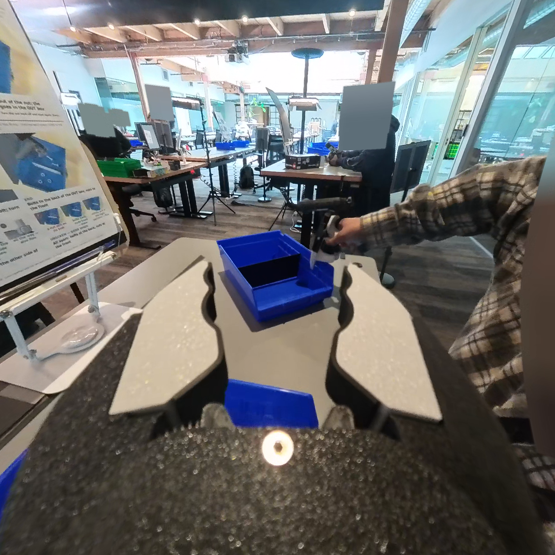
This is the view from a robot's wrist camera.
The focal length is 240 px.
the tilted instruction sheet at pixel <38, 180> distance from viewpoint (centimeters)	39.3
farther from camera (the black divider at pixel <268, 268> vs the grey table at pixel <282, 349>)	black divider
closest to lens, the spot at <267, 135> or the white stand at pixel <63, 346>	white stand at pixel <63, 346>
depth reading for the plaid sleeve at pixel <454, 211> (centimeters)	45.5
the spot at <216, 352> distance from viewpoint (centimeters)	7.4
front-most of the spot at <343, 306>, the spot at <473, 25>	spot at <343, 306>
